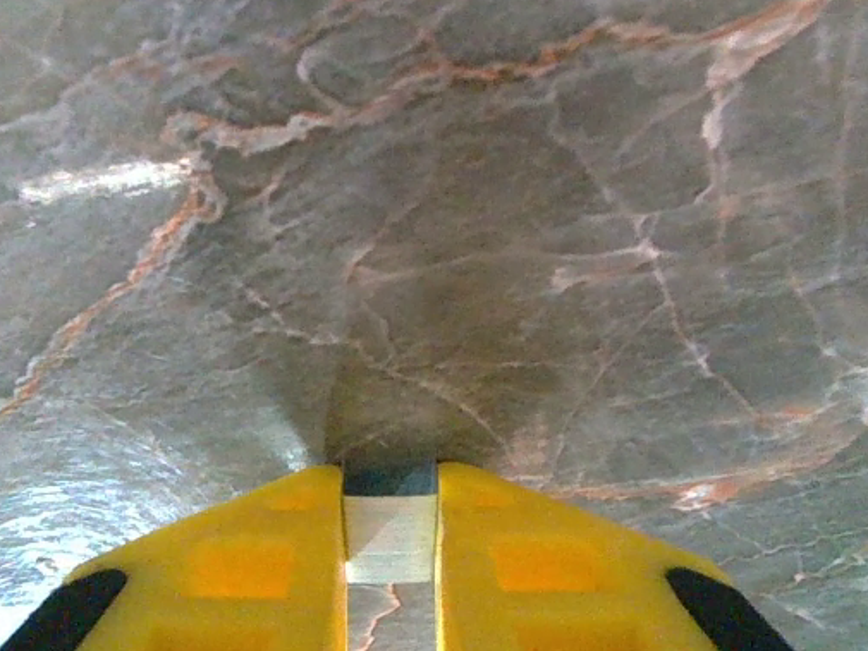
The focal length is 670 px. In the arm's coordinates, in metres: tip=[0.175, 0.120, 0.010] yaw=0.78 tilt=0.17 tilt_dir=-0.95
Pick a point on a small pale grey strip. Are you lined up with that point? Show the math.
Small pale grey strip: at (391, 538)
Going straight down, the gripper lands at: (396, 496)
Error right in the picture ≈ -0.001 m
Error up in the picture ≈ -0.001 m
Picture right, in the arm's axes = (cos(yaw), sin(yaw)) = (cos(0.78), sin(0.78)) = (0.711, 0.703)
Picture up, in the arm's axes = (-sin(yaw), cos(yaw)) = (-0.703, 0.711)
Move = error right × picture right + error up × picture up = -0.001 × (0.711, 0.703) + (-0.001) × (-0.703, 0.711) = (0.000, -0.001) m
Target = tip + move = (0.175, 0.120) + (0.000, -0.001) = (0.175, 0.119) m
Length of the move = √(0.000² + (-0.001)²) = 0.001 m
Lined up (within 0.02 m)? 0.001 < 0.02, so yes
